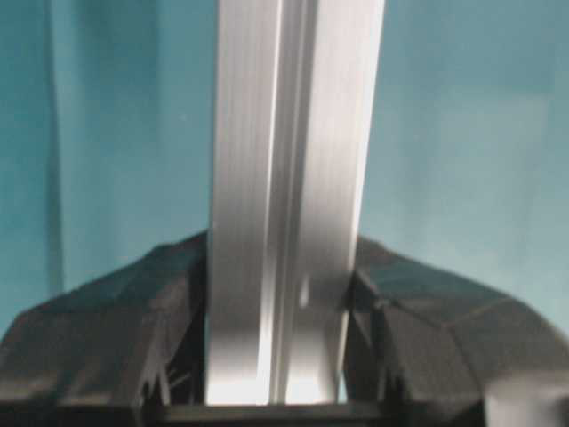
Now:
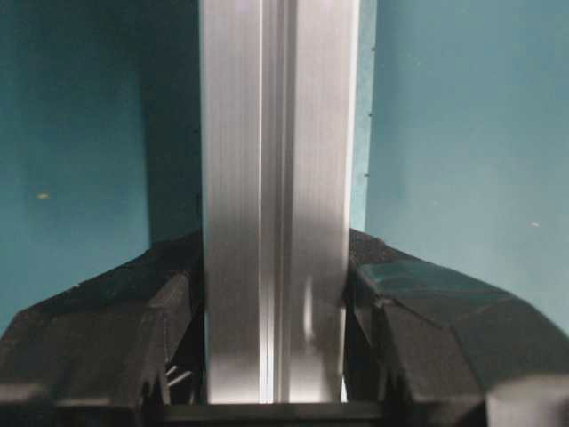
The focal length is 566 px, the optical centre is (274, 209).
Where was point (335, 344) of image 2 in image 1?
moved
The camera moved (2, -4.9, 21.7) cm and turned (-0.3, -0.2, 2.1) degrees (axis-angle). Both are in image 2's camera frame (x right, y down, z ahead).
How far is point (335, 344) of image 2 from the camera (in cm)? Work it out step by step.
Match in image 1: it moved, so can't triangulate
Depth: about 11.7 cm
